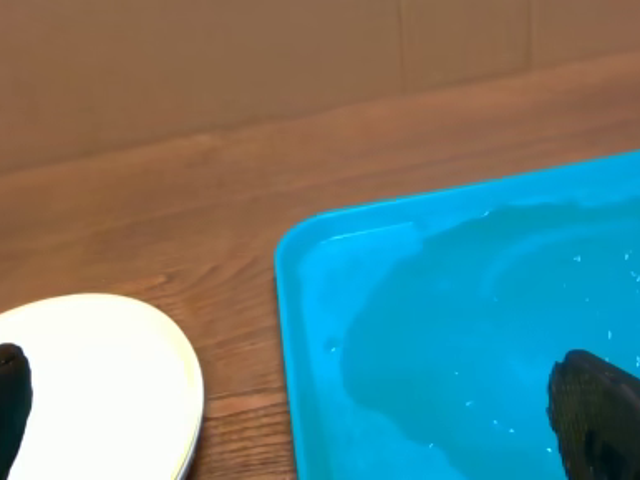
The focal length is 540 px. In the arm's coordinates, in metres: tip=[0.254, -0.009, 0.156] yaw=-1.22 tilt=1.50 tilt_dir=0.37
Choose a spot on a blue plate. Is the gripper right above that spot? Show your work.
Blue plate: pixel (634, 257)
Where the gripper would land: below the picture
Error right in the picture ~ 0.187 m
Error up in the picture ~ 0.199 m
Picture right, in the arm's axes = (cos(yaw), sin(yaw)) = (cos(-1.22), sin(-1.22)) = (0.344, -0.939)
Picture up, in the arm's axes = (-sin(yaw), cos(yaw)) = (0.939, 0.344)
Move = error right * picture right + error up * picture up = 0.187 * (0.344, -0.939) + 0.199 * (0.939, 0.344) = (0.251, -0.107) m
New position = tip + move = (0.254, -0.009) + (0.251, -0.107) = (0.505, -0.116) m
Length of the move = sqrt(0.251**2 + (-0.107)**2) = 0.273 m
Lined up (within 0.02 m)? 0.273 >= 0.02, so no
